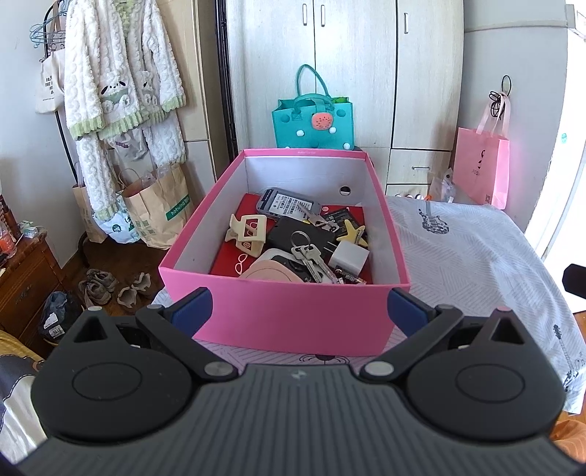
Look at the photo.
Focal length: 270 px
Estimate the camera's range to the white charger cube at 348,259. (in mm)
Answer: 332 millimetres
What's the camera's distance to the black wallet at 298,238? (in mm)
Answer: 368 millimetres
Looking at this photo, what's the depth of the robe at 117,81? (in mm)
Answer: 710 millimetres
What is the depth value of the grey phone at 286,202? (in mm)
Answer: 440 millimetres
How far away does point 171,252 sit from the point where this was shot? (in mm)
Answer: 232 millimetres
